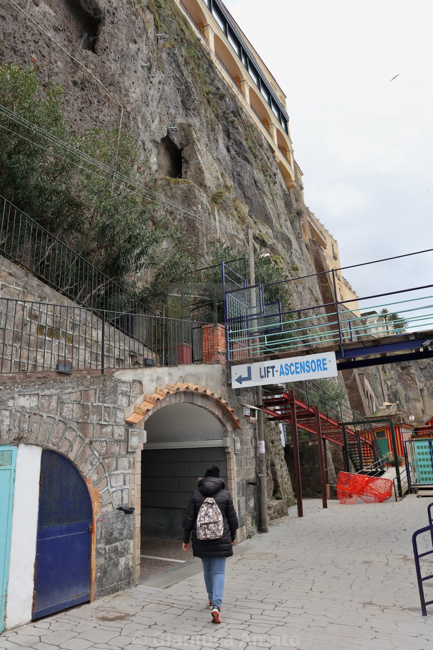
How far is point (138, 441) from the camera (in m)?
6.328
